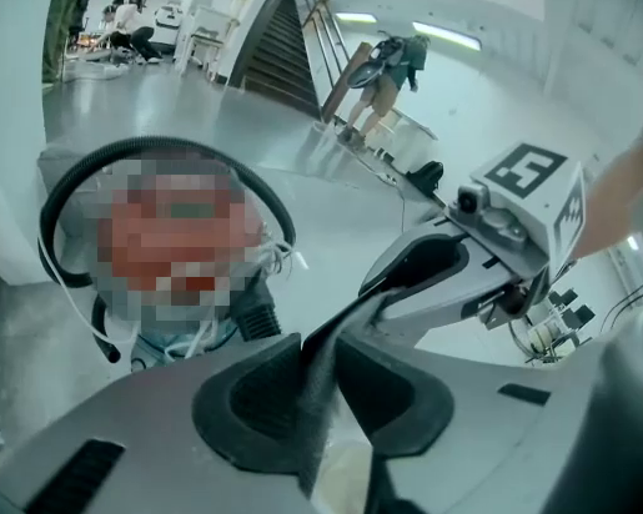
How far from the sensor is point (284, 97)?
6.145ft

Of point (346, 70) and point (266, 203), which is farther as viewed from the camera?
point (346, 70)

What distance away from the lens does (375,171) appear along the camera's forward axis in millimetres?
1586

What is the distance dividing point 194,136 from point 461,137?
318.1 cm

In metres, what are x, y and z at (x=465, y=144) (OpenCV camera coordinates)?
(2.072, -1.575, 2.049)

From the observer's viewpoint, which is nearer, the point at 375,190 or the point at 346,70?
the point at 375,190

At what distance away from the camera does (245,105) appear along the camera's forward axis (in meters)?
1.129

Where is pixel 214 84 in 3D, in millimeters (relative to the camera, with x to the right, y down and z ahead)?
(-1013, -1633, 1211)

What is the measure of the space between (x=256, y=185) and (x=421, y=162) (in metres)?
3.046

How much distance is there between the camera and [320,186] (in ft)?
2.630

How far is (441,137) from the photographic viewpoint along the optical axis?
2.249 m

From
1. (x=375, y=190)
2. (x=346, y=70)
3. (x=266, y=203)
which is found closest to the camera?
(x=266, y=203)

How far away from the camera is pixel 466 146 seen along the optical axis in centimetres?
204.7

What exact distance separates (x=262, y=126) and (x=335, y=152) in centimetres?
58.4

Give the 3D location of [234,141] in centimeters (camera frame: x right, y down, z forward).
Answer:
(-37.9, -50.0, 68.3)

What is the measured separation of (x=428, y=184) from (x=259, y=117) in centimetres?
241.5

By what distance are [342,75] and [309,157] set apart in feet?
6.798

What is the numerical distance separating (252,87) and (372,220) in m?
2.105

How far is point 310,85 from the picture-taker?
219.0 cm

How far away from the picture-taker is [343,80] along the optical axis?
74.43 inches

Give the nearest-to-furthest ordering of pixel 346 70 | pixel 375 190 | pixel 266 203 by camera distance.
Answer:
pixel 266 203, pixel 375 190, pixel 346 70

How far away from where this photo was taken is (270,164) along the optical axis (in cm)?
70.7
